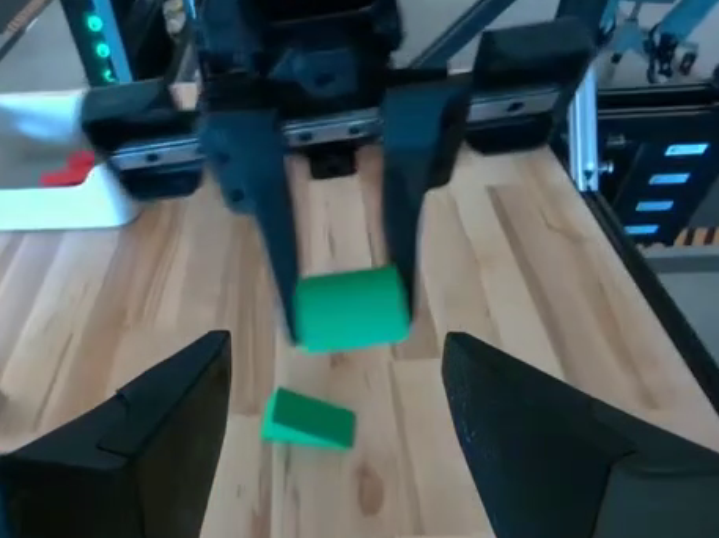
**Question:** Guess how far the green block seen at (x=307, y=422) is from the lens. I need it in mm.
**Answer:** 356 mm

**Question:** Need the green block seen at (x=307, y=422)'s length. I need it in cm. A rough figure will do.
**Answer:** 6 cm

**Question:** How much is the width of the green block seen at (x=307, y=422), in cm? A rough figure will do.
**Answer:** 3 cm

